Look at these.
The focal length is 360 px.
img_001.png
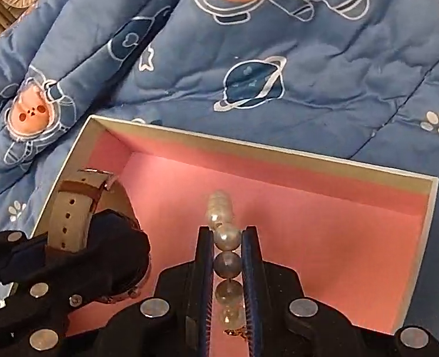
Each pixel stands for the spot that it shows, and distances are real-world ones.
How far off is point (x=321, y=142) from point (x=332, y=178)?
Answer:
Roughly 4.7cm in a straight line.
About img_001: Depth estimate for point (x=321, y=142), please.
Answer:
20.0cm, roughly.
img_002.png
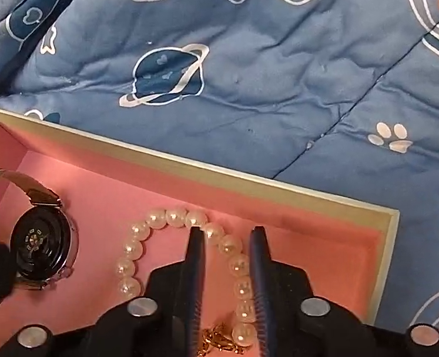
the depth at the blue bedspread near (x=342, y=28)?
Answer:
Looks like 14.4cm.
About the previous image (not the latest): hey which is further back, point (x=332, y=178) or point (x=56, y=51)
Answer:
Point (x=56, y=51) sits farther back.
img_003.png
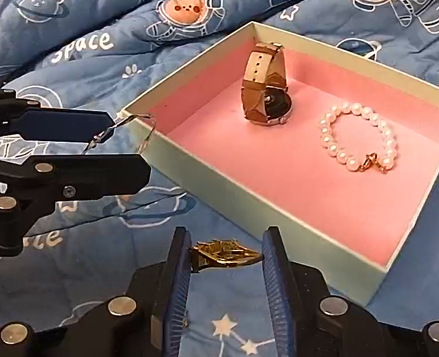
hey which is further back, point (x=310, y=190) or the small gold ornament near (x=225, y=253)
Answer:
Point (x=310, y=190) lies farther out.
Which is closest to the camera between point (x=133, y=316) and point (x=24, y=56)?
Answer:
Going with point (x=133, y=316).
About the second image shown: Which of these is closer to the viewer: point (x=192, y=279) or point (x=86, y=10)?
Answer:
point (x=192, y=279)
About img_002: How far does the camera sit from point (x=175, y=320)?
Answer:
About 7.8cm from the camera.
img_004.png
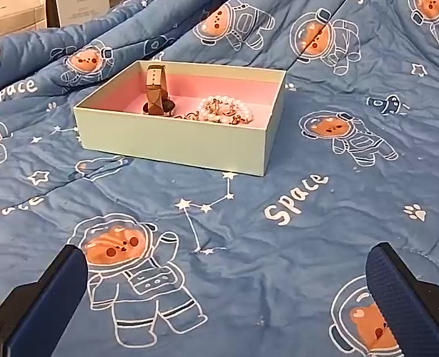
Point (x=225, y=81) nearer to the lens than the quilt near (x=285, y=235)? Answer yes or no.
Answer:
no
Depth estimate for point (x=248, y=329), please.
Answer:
Somewhere near 20.4cm.
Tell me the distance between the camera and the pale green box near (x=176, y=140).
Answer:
Somewhere near 33.1cm.
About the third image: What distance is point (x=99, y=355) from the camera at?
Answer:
Roughly 6.6cm from the viewpoint.
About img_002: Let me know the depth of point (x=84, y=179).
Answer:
About 18.1cm from the camera.
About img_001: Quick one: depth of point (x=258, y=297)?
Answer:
Estimated at 8.6cm.
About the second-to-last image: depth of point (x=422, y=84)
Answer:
Approximately 22.2cm.
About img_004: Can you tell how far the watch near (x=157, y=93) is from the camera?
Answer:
About 39.3cm from the camera.
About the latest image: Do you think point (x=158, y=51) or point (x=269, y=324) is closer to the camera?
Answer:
Point (x=269, y=324) is in front.
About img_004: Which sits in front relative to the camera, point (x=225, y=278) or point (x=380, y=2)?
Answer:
Point (x=225, y=278), it seems.
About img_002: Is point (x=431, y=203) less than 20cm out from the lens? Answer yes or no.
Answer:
yes
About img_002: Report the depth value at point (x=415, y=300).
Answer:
The depth is 12.4cm.
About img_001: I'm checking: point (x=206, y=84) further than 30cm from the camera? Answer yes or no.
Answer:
no
